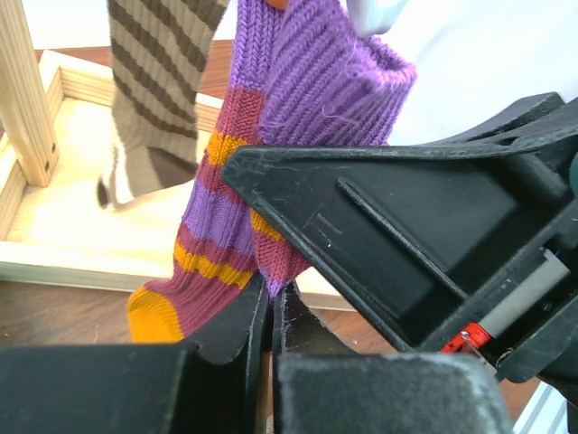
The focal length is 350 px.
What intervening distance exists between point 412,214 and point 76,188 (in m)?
0.372

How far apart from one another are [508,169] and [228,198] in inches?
3.32

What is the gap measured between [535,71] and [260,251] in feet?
1.781

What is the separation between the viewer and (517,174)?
0.094m

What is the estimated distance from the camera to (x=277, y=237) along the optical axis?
0.111 meters

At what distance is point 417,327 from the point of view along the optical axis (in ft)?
0.331

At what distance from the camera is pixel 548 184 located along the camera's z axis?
9.1cm

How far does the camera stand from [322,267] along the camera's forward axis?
0.103 meters

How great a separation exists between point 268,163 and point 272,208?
0.013 metres

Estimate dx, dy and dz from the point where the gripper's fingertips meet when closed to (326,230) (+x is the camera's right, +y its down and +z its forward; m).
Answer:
(0.017, -0.021, -0.044)

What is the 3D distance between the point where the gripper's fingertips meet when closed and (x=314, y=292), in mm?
230

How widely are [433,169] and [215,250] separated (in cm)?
8.0

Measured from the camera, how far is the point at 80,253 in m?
0.293

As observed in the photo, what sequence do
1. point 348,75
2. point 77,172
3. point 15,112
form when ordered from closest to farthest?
point 348,75 → point 15,112 → point 77,172

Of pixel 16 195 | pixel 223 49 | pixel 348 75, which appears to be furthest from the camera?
pixel 223 49

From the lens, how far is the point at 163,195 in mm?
399

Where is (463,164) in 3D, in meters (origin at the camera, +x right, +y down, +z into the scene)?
(0.046, -0.015, 0.096)

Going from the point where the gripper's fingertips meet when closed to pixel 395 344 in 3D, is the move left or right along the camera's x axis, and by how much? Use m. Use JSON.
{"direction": "right", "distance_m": 0.037}

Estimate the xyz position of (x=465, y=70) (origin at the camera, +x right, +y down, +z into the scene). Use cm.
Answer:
(26.8, -23.5, 54.7)

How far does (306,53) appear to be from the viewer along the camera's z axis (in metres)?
0.093

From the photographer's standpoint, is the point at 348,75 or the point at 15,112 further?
the point at 15,112

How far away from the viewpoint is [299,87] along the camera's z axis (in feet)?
0.320

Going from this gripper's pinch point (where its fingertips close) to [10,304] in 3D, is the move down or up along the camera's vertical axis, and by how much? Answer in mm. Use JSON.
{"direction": "down", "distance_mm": 48}

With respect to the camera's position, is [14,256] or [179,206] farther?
[179,206]

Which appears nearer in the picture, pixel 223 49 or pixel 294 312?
pixel 294 312

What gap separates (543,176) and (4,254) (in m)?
0.344

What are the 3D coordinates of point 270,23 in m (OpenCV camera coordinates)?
(-0.007, -0.054, 0.097)
